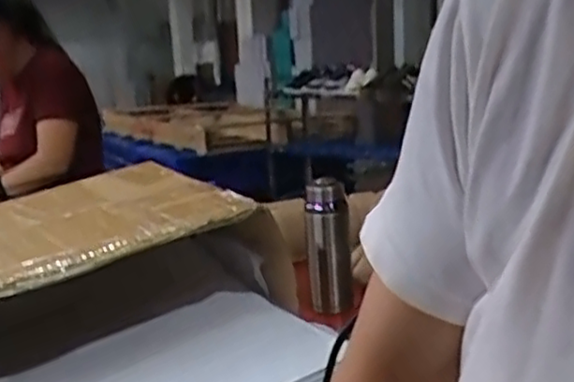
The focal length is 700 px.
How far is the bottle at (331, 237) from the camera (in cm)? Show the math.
Opposite edges: (324, 177), (332, 314)
True size: about 23.8 cm
Apparent size = sqrt((332 - 324)^2 + (314 - 177)^2) = 137 px
Distance = focal length * true size / apparent size = 700 * 23.8 / 137 = 121.6 cm
